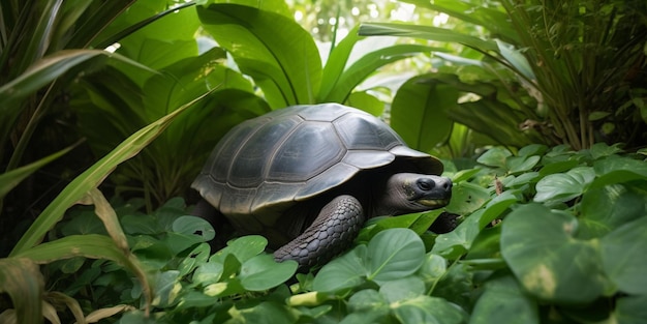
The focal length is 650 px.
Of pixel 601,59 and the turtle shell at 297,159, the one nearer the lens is the turtle shell at 297,159.
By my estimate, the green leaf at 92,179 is one hundred seventeen centimetres from the camera.
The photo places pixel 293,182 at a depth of one hundred fifty-one centimetres.
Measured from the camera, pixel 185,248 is one hundred thirty-six centimetres away.
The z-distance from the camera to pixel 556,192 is one hundred twenty-two centimetres.
